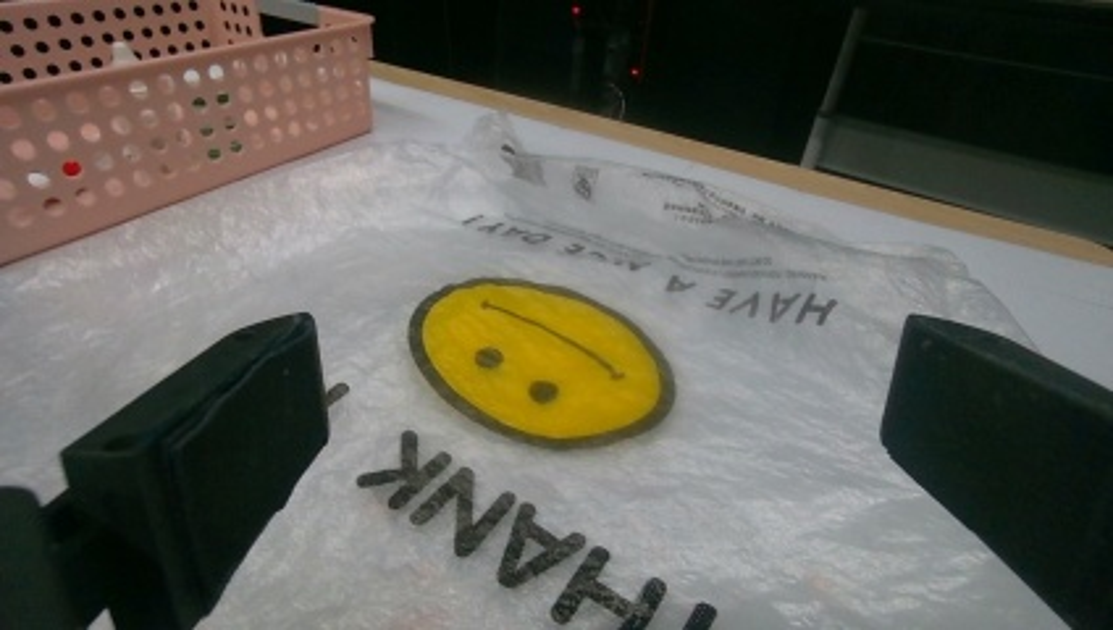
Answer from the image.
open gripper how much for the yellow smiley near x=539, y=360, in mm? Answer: Roughly 113 mm.
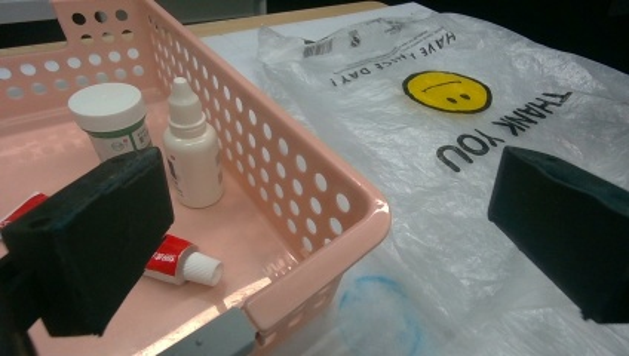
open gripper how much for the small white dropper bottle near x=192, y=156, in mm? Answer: Roughly 29 mm.
